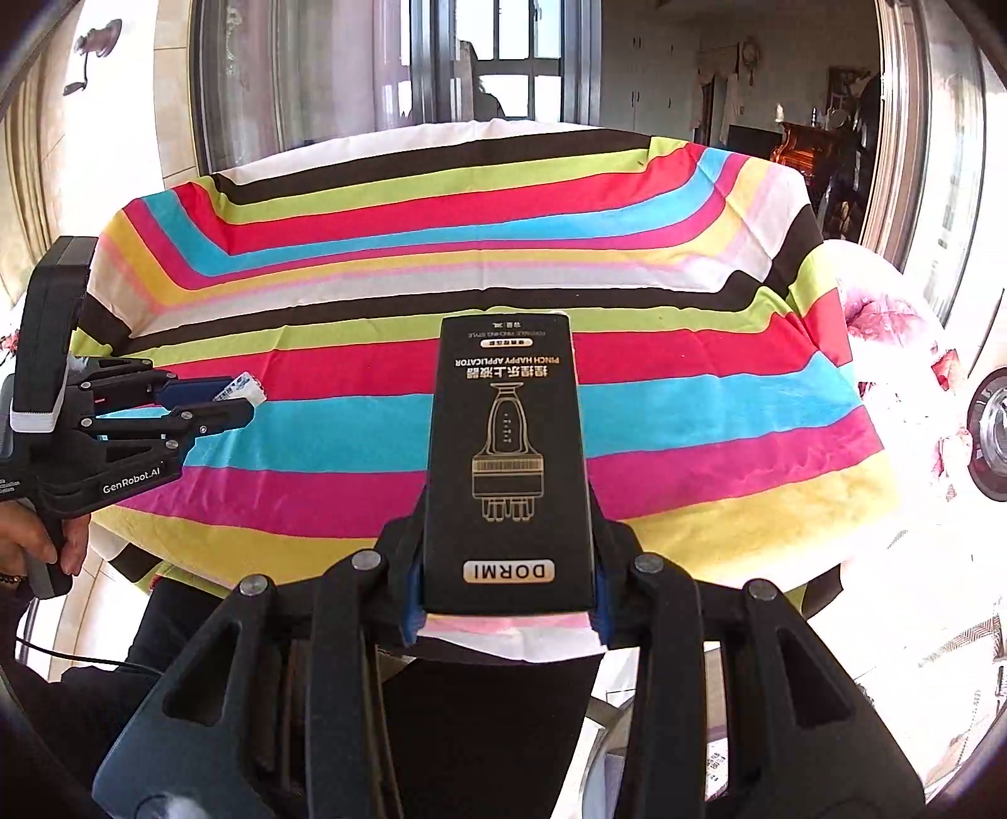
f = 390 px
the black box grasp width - 3.8cm.
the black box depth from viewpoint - 8.6cm.
